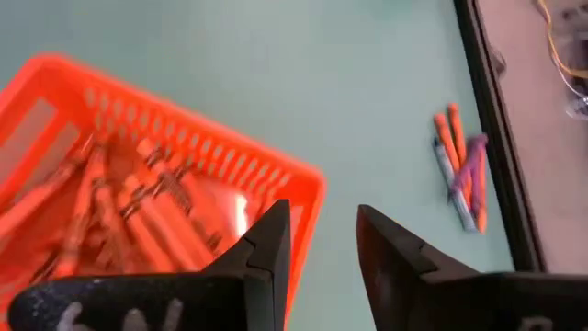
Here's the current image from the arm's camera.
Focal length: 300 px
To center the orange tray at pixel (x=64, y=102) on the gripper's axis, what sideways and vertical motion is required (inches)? You'd move 5.0 in to the left and 1.3 in up.
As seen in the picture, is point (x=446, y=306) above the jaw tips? No.
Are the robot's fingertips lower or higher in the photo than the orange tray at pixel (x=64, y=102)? The robot's fingertips are lower in the photo.
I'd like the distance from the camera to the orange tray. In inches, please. 5.9 in from the camera.
